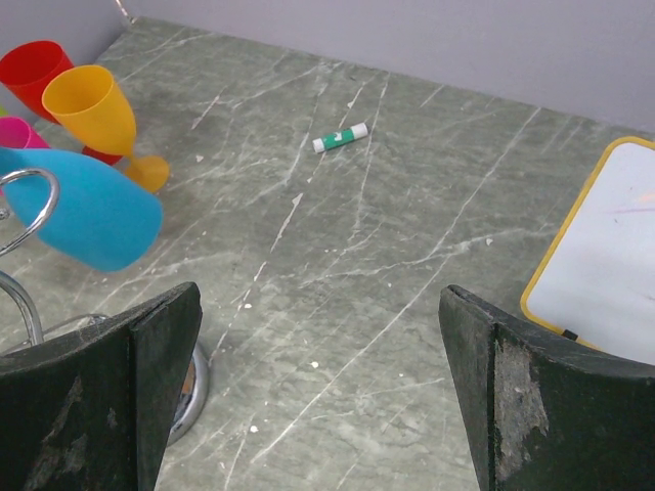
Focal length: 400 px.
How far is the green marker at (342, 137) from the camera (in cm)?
58.6
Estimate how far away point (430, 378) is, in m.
0.44
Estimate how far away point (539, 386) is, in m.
0.08
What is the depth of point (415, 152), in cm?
58.8
